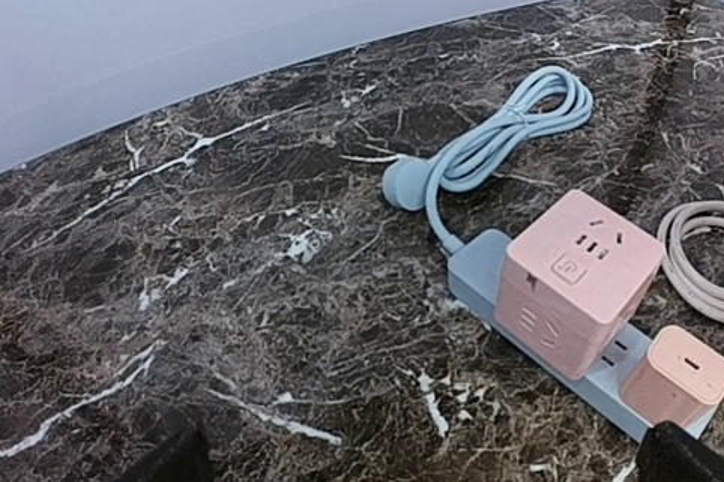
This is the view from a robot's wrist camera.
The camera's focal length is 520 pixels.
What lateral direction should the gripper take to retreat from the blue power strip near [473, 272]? left
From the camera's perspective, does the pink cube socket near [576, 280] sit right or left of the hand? right
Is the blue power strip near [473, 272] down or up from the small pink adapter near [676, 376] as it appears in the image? up
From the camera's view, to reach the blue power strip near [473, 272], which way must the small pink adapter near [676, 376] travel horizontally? left
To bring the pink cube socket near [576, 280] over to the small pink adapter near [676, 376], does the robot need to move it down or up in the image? down
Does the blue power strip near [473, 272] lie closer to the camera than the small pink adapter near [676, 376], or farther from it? farther
